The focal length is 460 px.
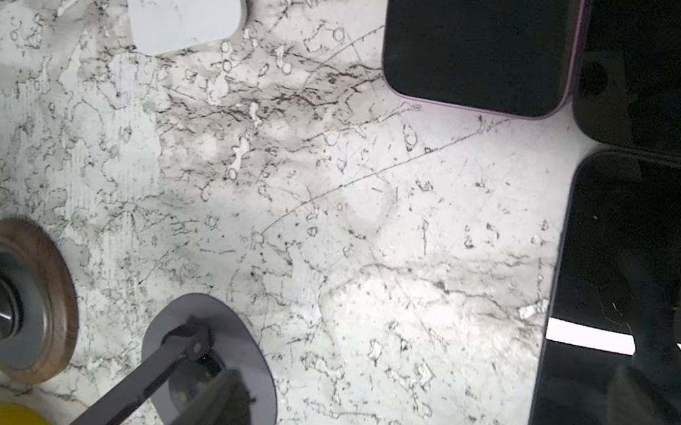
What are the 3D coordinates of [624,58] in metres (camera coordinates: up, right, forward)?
(0.045, 0.090, 0.127)

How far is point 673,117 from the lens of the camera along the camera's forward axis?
0.12 metres

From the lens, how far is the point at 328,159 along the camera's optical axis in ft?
0.66

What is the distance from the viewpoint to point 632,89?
128mm

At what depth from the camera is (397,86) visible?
0.17 meters

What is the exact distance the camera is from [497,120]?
16.0 centimetres

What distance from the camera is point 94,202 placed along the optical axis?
0.919 feet

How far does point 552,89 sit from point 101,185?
0.781ft

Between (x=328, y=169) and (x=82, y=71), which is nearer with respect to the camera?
(x=328, y=169)

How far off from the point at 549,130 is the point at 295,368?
0.15 metres

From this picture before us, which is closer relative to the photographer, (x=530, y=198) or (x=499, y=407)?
(x=530, y=198)

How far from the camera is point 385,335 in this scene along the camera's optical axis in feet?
0.67

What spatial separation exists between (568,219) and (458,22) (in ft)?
0.25

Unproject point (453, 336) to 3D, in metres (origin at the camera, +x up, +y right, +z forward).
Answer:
(-0.046, 0.047, 0.189)

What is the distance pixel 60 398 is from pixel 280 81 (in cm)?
24.2

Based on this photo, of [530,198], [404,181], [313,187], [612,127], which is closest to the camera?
[612,127]

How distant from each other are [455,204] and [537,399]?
0.07 meters

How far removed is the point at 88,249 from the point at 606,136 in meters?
0.27

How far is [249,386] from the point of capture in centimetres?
24.9

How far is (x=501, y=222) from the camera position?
168 mm

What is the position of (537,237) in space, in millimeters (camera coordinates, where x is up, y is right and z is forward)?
(-9, 73, 163)

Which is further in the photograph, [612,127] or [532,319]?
[532,319]

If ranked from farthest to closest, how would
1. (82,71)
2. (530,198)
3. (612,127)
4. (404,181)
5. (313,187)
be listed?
(82,71)
(313,187)
(404,181)
(530,198)
(612,127)
